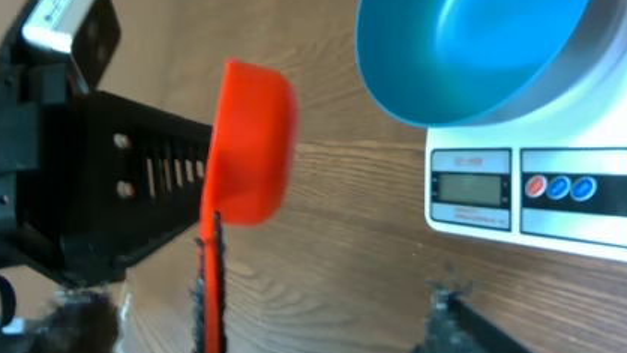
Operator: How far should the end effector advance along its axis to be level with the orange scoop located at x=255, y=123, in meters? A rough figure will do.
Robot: 0.08m.
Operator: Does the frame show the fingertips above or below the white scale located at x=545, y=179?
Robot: Below.
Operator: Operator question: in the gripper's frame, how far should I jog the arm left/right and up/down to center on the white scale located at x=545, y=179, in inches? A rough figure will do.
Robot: Right: 7in, then down: 3in.
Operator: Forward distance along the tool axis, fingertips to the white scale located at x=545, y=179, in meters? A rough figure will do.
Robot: 0.19m.
